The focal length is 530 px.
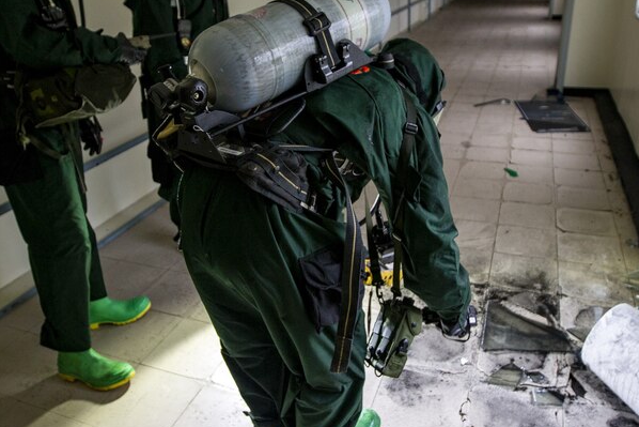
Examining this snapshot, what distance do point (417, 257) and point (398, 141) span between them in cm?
29

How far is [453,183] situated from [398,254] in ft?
7.63

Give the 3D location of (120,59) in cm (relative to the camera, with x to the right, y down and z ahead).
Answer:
(-69, -53, 182)

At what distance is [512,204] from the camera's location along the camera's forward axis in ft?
10.6

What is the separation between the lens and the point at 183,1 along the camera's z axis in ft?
8.15

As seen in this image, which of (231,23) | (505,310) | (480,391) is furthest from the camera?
(505,310)

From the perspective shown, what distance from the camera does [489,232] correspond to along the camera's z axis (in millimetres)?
2934

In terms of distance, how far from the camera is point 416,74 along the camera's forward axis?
4.18 feet

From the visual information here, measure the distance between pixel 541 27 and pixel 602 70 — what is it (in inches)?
184

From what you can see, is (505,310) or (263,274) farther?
(505,310)

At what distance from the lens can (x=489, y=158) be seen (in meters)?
3.91

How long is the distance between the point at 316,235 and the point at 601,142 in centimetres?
371

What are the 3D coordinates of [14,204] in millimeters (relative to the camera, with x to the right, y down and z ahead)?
(-1059, -32, 1853)

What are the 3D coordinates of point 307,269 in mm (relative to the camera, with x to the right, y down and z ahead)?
(-26, 121, 1174)

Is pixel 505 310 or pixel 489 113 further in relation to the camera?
pixel 489 113

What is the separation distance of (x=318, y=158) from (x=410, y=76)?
1.05 feet

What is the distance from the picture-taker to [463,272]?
1.39m

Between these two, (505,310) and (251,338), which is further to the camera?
(505,310)

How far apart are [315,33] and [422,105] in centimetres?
34

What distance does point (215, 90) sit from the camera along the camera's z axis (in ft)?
3.43

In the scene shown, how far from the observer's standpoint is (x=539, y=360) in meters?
2.04

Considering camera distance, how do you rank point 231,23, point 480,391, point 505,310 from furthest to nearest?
1. point 505,310
2. point 480,391
3. point 231,23

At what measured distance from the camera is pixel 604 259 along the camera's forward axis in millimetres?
2617
